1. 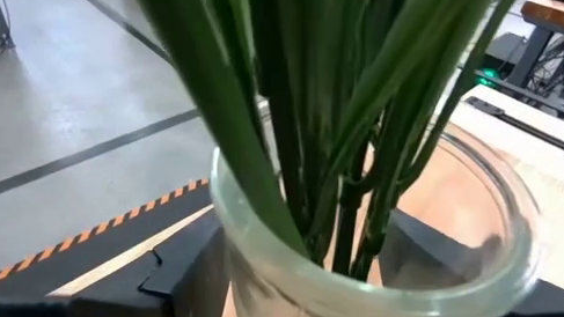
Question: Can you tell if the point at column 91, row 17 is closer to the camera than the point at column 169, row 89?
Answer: No

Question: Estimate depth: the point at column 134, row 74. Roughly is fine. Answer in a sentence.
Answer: The depth of the point at column 134, row 74 is 8 ft.

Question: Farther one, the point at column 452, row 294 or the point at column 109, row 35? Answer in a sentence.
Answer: Between the point at column 452, row 294 and the point at column 109, row 35, the greater distance from the camera belongs to the point at column 109, row 35.

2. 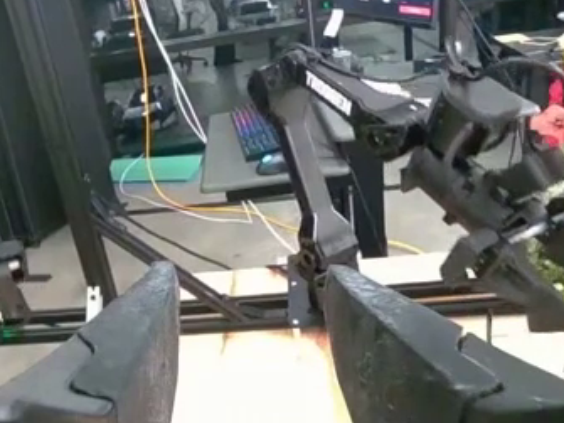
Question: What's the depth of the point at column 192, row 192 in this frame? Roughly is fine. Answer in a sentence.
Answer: The depth of the point at column 192, row 192 is 12 ft.

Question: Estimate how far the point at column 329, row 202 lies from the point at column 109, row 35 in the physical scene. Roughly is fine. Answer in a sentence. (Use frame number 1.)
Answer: The straight-line distance between the point at column 109, row 35 and the point at column 329, row 202 is 10 ft.

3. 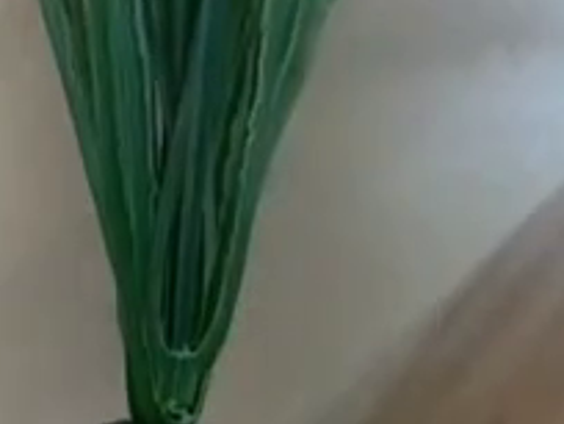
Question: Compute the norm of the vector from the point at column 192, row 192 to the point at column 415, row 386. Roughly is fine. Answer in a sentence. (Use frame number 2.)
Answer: The direct distance between the point at column 192, row 192 and the point at column 415, row 386 works out to 11 ft.

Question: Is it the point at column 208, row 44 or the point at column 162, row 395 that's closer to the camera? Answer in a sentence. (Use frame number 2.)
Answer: Measured from the camera, the closer of the point at column 208, row 44 and the point at column 162, row 395 is the point at column 162, row 395.

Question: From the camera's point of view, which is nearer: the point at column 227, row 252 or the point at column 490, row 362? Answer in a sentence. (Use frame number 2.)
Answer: Of the point at column 227, row 252 and the point at column 490, row 362, the lower depth value goes to the point at column 490, row 362.

